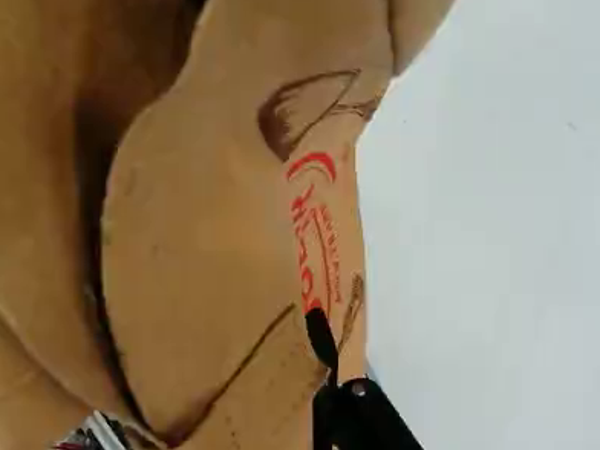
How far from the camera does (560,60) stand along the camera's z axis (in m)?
0.932

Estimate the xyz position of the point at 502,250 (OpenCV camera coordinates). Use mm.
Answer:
(529, 67, 997)

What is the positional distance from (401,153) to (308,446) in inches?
35.26

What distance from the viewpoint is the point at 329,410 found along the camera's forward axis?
0.120 meters

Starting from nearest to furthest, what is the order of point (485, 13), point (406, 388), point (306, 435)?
point (306, 435) < point (485, 13) < point (406, 388)

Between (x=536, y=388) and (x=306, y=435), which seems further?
(x=536, y=388)

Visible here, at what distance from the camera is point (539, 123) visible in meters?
0.951

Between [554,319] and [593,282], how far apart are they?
0.141 metres

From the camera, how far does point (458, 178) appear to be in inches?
37.53

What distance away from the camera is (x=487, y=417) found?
1085 millimetres

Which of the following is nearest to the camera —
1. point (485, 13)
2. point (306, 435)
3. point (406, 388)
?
point (306, 435)

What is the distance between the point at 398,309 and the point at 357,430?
93.2cm

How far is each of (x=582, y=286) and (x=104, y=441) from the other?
1.186 m

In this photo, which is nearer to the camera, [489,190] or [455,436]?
[489,190]

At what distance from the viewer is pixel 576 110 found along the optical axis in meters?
0.956

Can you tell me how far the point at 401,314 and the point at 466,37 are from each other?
0.705m

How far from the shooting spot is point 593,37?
93.4cm

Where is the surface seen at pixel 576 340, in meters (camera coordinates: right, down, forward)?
(0.776, 0.327, 1.068)

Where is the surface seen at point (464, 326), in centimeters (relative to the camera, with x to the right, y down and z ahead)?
(44.6, 28.0, 102.7)

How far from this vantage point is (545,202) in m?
0.987

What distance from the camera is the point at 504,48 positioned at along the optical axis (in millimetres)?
914

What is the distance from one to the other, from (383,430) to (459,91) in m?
0.965
